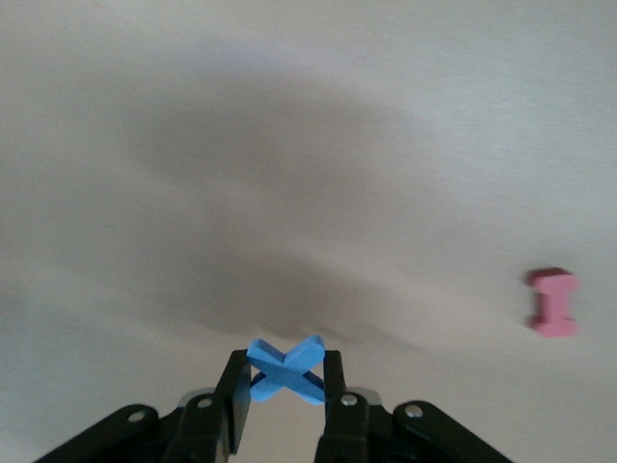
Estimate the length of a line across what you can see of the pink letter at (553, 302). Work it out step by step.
Real size ≈ 3.3 cm
Edges: (553, 337), (555, 268)
Apparent size = √((555 - 553)² + (337 - 268)²) = 69 px
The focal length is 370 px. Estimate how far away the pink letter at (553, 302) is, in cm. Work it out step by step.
Depth = focal length · real size / apparent size = 370 · 3.3 / 69 = 17.7 cm
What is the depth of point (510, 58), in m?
0.146
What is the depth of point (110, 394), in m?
0.222
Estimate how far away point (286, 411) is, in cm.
21.1
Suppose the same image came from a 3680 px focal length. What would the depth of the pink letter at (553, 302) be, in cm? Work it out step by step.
Depth = focal length · real size / apparent size = 3680 · 3.3 / 69 = 176.0 cm
